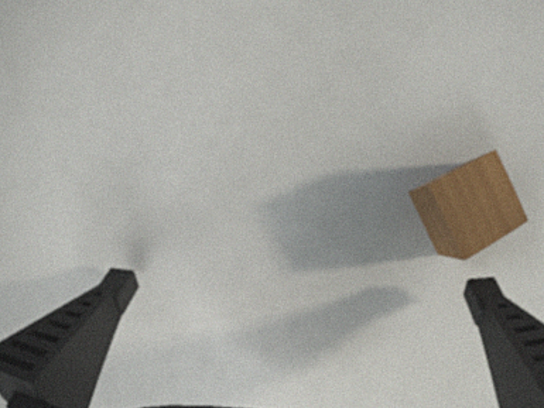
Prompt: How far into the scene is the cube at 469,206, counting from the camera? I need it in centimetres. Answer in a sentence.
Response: The cube at 469,206 sits 9.7 cm from the camera.

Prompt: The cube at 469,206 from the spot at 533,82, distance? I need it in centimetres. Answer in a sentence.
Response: Measured point to point, the cube at 469,206 and the spot at 533,82 are 7.1 cm apart.

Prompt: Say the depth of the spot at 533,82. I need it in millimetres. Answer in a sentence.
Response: From the viewpoint of this photo, the spot at 533,82 is 119 mm away.

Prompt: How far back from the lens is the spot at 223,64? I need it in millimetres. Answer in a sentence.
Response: The camera sees the spot at 223,64 at a depth of 131 mm.

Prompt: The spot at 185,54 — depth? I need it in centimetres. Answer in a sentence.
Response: The spot at 185,54 is at a depth of 13.3 cm.

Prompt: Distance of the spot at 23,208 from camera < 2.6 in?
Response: no

